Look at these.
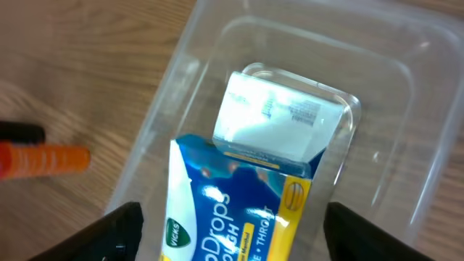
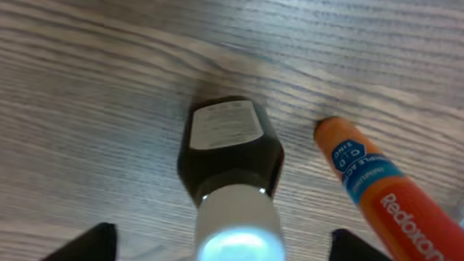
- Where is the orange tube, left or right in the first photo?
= left
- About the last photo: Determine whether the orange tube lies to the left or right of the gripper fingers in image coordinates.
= right
